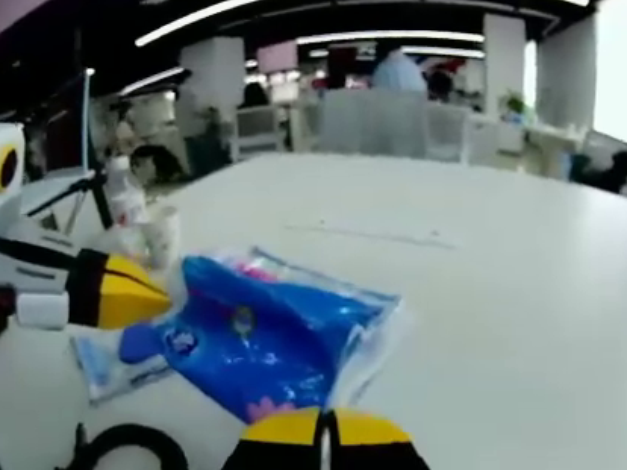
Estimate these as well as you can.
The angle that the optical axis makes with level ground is 26 degrees.
